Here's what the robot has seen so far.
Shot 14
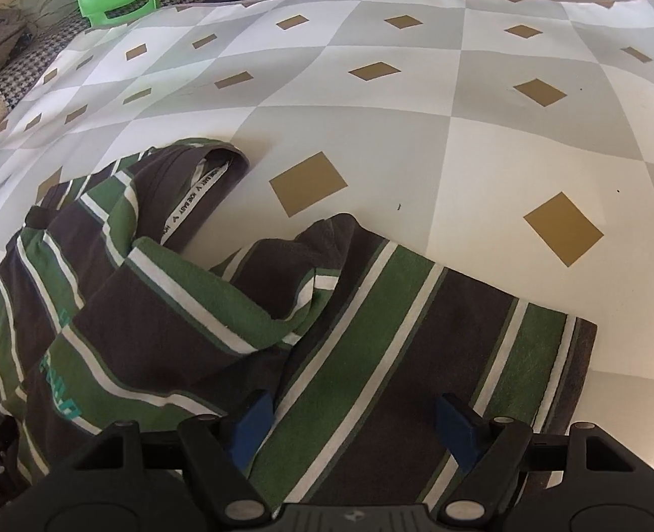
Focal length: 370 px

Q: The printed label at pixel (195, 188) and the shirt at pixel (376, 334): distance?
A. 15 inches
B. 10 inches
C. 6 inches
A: C.
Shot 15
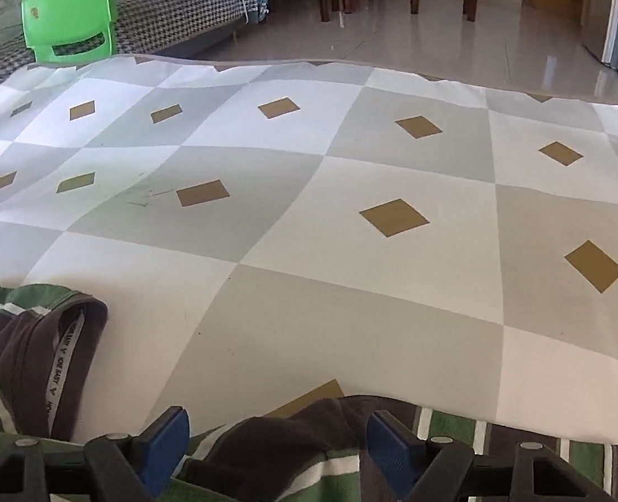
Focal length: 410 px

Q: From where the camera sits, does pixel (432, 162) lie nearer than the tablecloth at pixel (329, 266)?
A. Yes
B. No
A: B.
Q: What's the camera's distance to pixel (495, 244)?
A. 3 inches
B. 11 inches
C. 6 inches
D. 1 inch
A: B.
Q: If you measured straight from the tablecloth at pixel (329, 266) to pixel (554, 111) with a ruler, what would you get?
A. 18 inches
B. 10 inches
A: A.
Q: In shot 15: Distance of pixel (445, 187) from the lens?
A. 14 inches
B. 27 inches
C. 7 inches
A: A.
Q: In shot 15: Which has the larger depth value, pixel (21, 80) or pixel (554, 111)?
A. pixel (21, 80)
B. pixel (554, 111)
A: A.
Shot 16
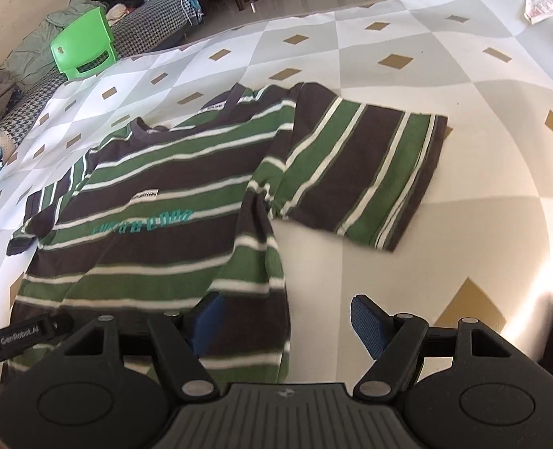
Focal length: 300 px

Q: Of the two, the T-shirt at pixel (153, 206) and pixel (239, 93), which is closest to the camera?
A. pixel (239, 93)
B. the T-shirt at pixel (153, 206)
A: B.
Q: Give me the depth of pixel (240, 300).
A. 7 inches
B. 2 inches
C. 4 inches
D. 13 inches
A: A.
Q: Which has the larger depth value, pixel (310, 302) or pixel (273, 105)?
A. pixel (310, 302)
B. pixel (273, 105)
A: B.
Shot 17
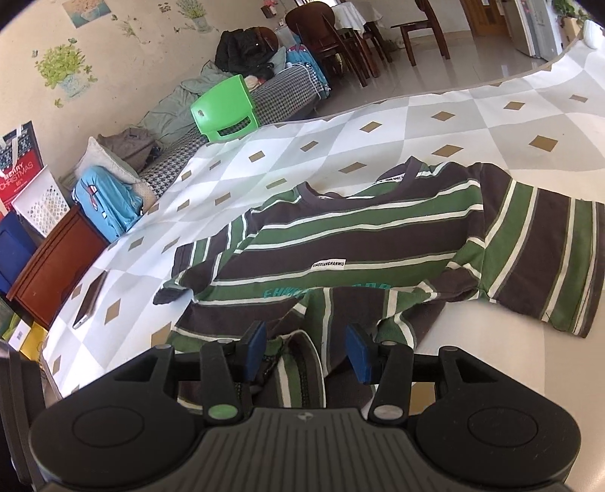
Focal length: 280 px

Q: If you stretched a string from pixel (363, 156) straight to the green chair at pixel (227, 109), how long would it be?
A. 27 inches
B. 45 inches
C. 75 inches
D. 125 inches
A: A.
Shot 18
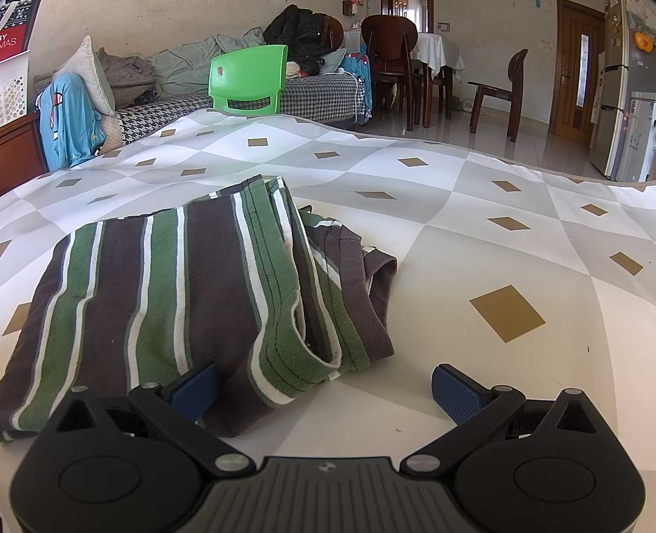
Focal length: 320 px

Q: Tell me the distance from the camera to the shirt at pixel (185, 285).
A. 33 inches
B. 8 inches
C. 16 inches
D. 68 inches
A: B.
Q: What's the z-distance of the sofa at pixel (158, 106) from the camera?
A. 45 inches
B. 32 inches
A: B.
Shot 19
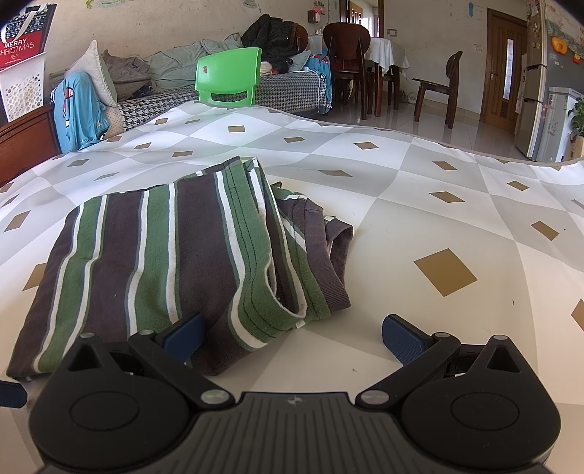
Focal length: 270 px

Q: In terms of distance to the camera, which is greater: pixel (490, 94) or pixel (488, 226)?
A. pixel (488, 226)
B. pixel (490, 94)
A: B.
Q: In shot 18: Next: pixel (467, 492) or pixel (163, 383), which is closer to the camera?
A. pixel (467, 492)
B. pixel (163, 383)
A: A.
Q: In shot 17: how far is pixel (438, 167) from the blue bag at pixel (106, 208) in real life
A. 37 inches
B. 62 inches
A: A.
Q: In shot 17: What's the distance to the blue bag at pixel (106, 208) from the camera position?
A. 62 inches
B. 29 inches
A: B.
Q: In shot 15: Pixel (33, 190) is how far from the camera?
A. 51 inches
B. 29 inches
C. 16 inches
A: C.
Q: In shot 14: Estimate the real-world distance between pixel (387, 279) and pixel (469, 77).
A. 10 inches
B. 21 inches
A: A.
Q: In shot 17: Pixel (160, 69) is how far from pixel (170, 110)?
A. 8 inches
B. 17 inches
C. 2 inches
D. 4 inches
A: B.
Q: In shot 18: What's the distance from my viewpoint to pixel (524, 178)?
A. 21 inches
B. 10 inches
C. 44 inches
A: A.
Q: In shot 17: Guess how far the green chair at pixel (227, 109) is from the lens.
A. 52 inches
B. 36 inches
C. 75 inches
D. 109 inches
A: B.
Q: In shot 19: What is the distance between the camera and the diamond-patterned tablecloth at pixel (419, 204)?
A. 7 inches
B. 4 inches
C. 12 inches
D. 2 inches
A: C.
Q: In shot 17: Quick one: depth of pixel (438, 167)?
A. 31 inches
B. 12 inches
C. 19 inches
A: B.
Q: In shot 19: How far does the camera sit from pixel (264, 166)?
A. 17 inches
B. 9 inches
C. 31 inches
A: A.
